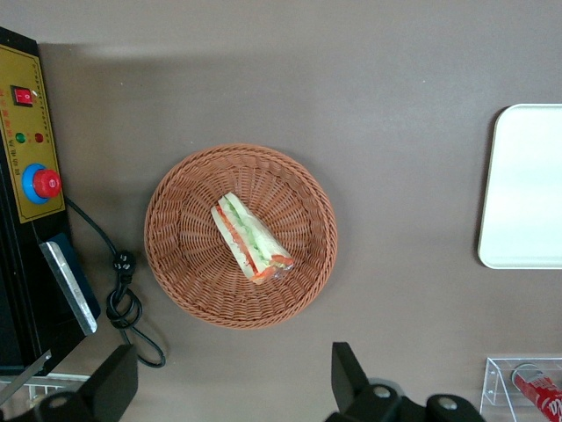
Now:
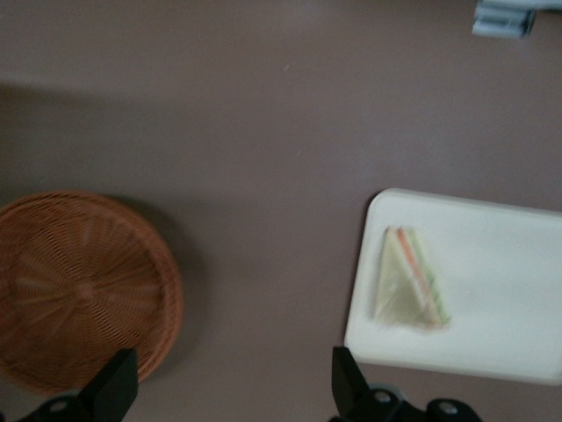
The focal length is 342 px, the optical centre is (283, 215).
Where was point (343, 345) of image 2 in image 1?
[477, 257]
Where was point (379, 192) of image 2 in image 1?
[505, 108]
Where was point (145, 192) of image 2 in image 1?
[284, 141]
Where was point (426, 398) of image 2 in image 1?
[559, 298]
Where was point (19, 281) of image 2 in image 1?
[186, 236]
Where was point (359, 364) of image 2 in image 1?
[493, 273]
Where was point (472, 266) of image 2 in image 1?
out of view
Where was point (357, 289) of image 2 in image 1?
[488, 204]
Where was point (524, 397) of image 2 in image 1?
out of view
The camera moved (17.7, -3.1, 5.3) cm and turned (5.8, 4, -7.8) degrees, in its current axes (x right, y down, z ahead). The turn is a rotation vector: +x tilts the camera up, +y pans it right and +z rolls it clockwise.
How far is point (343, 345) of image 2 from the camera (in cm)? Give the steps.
Match in image 1: (477, 257)
Lens distortion: small
Corrected for the turn = (477, 257) rotated by (-5.8, -4, 7.8) degrees = (441, 315)
Shift in x = 441 - 343 = 98 px
Pixels from centre = 441 - 283 = 158 px
Depth = (focal length × move right - pixels from centre × move ahead) / shift = (342 × 17.7 - 158 × 5.3) / 98 = (6053.4 - 837.4) / 98 = 5216 / 98 = 53.2 cm
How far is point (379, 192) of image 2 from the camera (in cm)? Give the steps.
Match in image 1: (505, 108)
Lens distortion: small
Corrected for the turn = (505, 108) rotated by (-5.8, -4, 7.8) degrees = (478, 176)
Shift in x = 478 - 379 = 99 px
Pixels from centre = 478 - 283 = 195 px
Depth = (focal length × move right - pixels from centre × move ahead) / shift = (342 × 17.7 - 195 × 5.3) / 99 = (6053.4 - 1033.5) / 99 = 5019.9 / 99 = 50.7 cm
